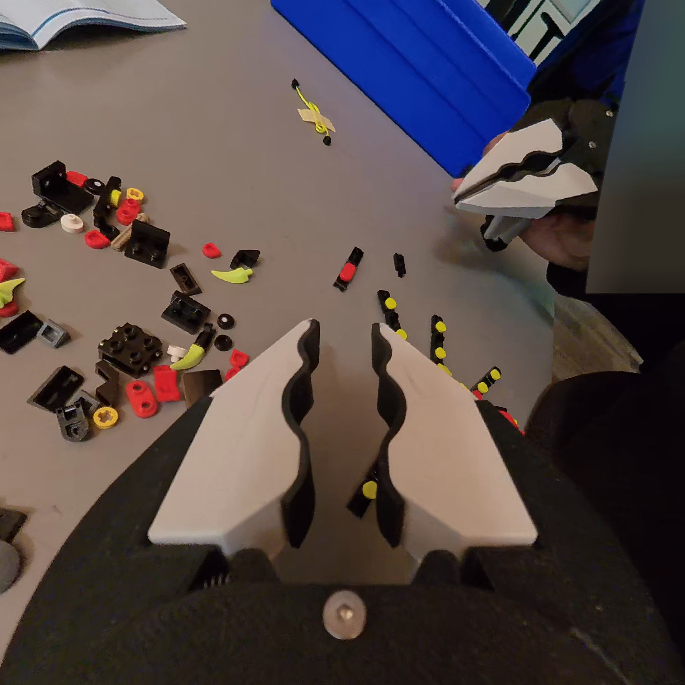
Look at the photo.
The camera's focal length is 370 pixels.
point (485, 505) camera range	6.7 centimeters.
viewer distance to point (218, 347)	17.6 centimeters.
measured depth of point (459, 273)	33.6 centimeters.
